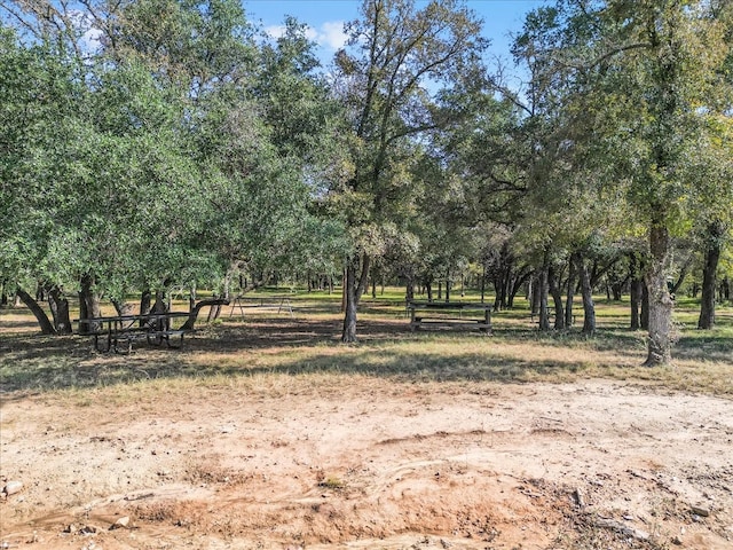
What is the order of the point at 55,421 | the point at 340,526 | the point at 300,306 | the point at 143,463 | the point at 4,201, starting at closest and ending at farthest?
the point at 340,526 < the point at 143,463 < the point at 55,421 < the point at 4,201 < the point at 300,306

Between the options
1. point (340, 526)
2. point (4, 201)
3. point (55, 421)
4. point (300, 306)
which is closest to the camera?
point (340, 526)

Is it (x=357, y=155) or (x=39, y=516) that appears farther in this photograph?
(x=357, y=155)

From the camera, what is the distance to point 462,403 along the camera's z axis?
727 centimetres

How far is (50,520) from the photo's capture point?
4219 millimetres

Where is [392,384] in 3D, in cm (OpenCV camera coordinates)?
(43, 184, 882)

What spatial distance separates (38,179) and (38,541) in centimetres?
604

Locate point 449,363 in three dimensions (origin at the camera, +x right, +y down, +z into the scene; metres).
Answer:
(1.75, 1.87, 11.05)

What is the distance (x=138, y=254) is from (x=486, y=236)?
756 inches

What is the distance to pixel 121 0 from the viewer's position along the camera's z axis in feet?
46.2

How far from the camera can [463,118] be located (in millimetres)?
14945

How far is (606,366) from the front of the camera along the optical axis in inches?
413

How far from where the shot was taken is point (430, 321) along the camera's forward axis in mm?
20250

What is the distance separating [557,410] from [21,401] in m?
7.59

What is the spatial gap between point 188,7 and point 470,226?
11195 mm

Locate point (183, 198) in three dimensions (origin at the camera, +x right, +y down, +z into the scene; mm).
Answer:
(-3328, -1388, 9555)

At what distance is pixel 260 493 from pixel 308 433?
148cm

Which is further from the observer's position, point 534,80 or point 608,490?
point 534,80

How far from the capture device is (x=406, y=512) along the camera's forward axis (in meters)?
4.13

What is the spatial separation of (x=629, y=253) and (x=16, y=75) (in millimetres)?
17592

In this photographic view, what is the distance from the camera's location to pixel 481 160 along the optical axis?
52.6 feet

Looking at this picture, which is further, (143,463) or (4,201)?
(4,201)

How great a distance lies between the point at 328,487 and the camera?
4.57 metres
